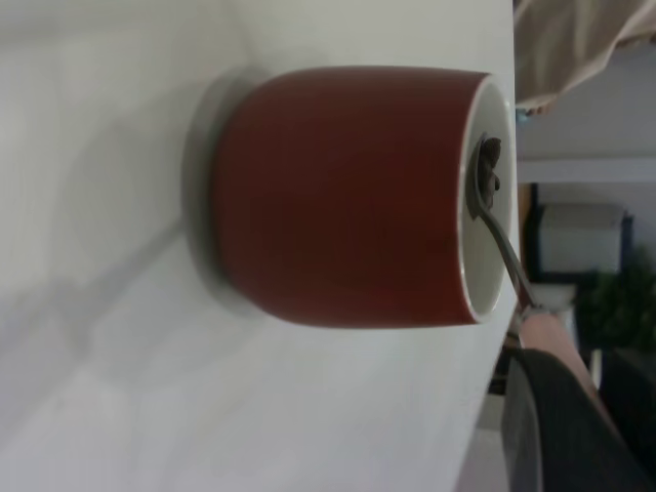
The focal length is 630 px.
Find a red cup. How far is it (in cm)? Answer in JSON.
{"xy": [338, 196], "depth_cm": 18.2}
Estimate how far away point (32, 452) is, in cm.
16.1
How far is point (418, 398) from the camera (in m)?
0.439
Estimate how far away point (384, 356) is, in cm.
37.8
